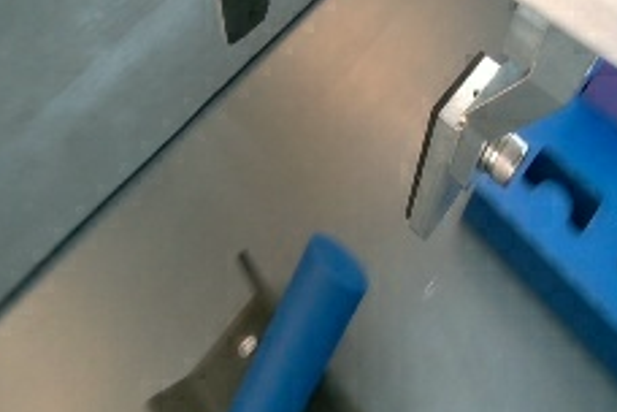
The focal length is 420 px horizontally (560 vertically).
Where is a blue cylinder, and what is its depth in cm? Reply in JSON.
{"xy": [326, 285], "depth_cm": 23.2}
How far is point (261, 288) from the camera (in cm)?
29.8
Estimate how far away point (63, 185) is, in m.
0.380
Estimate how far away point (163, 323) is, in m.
0.357
